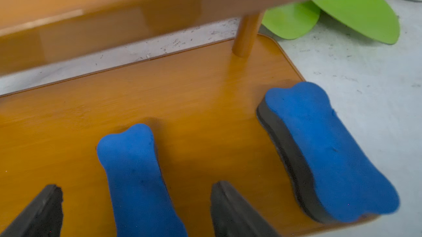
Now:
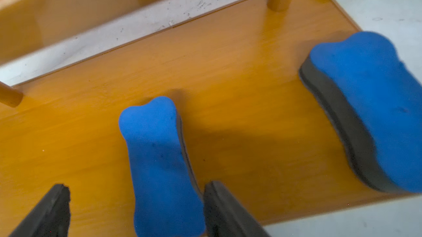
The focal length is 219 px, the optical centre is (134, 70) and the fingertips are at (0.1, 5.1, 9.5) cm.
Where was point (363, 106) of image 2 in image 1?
[305, 144]
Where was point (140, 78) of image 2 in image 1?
[117, 104]
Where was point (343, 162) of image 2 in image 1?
[290, 195]
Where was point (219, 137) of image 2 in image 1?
[187, 166]
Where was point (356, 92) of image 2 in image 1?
[300, 132]
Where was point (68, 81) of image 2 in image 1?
[42, 101]
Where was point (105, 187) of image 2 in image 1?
[70, 213]
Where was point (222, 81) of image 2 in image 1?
[191, 113]
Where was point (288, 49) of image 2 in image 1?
[247, 90]
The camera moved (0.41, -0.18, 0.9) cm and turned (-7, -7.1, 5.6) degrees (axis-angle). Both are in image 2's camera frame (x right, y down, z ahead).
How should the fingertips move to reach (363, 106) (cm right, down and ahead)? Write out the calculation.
Same point in image 1: (305, 144)
Lens distortion: small
Without the rotation = (305, 144) rotated by (7, 7.1, -5.6) degrees = (353, 102)
Disparity in x = 353 - 363 = -10 px
Pixels from centre = 353 - 134 = 219 px
Depth = (focal length * move right - pixels from centre * move ahead) / disparity = (219 * 0.41 - 219 * 0.9) / (-10) = (89.79 - 197.1) / (-10) = -107.31 / (-10) = 10.7 cm
Right of the camera = (x - centre x) * depth / focal length = (363 - 134) * 10.7 / 219 = 11.2 cm
Down from the camera = (y - centre y) * depth / focal length = (106 - 70) * 10.7 / 219 = 1.8 cm
From the fingertips = (right, down, depth) - fingertips = (11.2, 1.8, 10.7) - (0.1, 5.1, 9.5) = (11.1, -3.3, 1.2) cm
Between the fingers? no
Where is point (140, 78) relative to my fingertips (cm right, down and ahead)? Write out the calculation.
Same point in image 1: (117, 104)
Lens distortion: small
Without the rotation = (117, 104) rotated by (7, 7.1, -5.6) degrees = (146, 77)
Disparity in x = 146 - 140 = 6 px, too small to triangulate
Depth ~ 17.5 cm
Right of the camera = (x - centre x) * depth / focal length = (140 - 134) * 17.5 / 219 = 0.5 cm
Down from the camera = (y - centre y) * depth / focal length = (78 - 70) * 17.5 / 219 = 0.6 cm
From the fingertips = (right, down, depth) - fingertips = (0.5, 0.6, 17.5) - (0.1, 5.1, 9.5) = (0.4, -4.5, 8.0) cm
Between the fingers? no
